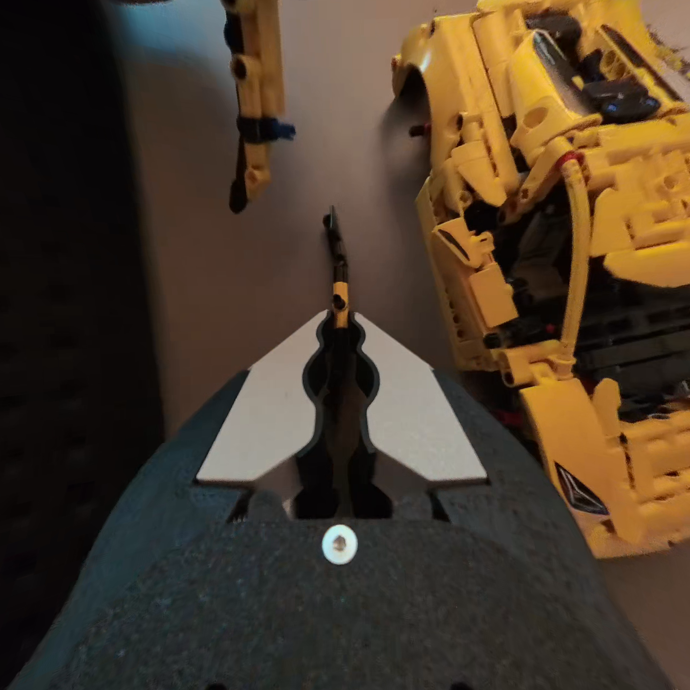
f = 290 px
| farther from viewpoint the spot at (575, 188) vs the spot at (609, 563) | spot at (609, 563) |
| depth order the spot at (90, 671) vs the spot at (56, 396) - farther | spot at (56, 396) |
| lens-to-spot at (539, 209) distance (m) | 0.125 |
| lens-to-spot at (442, 214) distance (m) | 0.151 |
| the spot at (187, 432) z distance from camera (m) | 0.074 |
| 3D dist the spot at (442, 214) to the spot at (56, 396) (m) | 0.197 |
